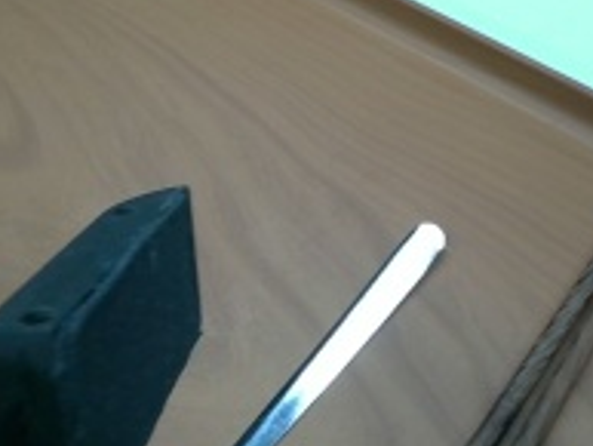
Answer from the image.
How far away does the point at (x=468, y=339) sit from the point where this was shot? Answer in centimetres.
16.8 centimetres.
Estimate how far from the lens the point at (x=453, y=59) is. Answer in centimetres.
22.1 centimetres.
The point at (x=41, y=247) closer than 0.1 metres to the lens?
No.
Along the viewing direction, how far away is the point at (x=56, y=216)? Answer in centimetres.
21.0 centimetres.
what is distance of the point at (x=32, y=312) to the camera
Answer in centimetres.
7.0 centimetres.
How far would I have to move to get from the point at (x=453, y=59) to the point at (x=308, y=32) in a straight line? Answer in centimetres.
5.4 centimetres.
